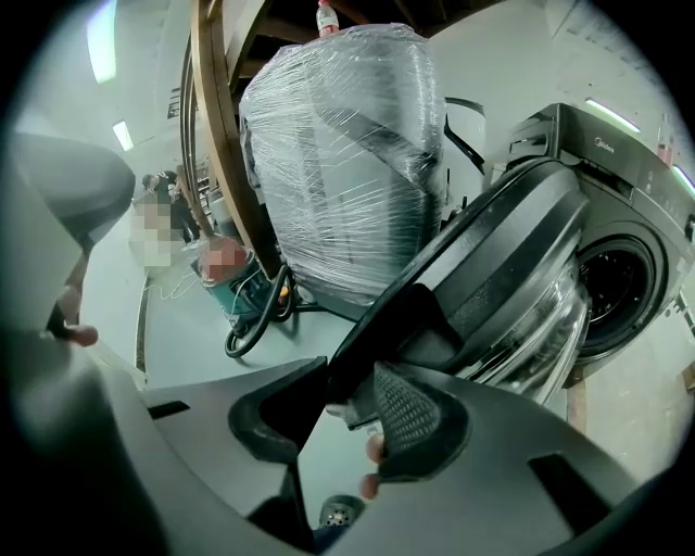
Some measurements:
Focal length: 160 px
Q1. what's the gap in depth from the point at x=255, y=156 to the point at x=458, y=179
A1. 370 millimeters

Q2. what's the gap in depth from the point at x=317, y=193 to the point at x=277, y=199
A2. 97 millimeters

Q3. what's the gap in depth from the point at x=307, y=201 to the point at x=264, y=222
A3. 493 millimeters

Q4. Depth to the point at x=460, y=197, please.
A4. 895 millimeters

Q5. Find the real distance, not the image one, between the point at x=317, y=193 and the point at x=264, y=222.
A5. 717 millimeters

